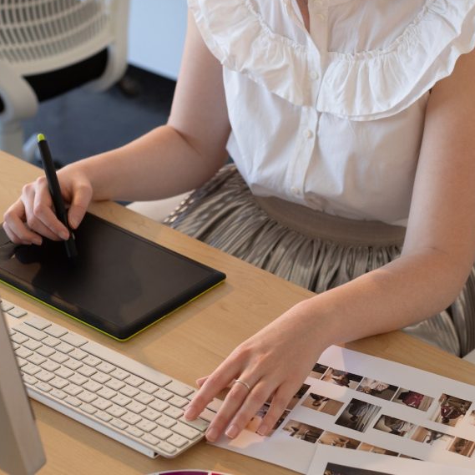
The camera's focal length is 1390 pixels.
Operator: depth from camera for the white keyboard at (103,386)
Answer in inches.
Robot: 57.7 in.
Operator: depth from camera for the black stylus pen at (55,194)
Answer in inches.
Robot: 65.7 in.
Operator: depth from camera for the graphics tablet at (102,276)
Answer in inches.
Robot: 63.9 in.
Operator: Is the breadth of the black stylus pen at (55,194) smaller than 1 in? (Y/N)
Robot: Y.
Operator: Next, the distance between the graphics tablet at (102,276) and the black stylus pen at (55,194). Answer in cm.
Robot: They're about 12.3 cm apart.
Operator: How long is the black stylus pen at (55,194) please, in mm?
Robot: Looks like 152 mm.
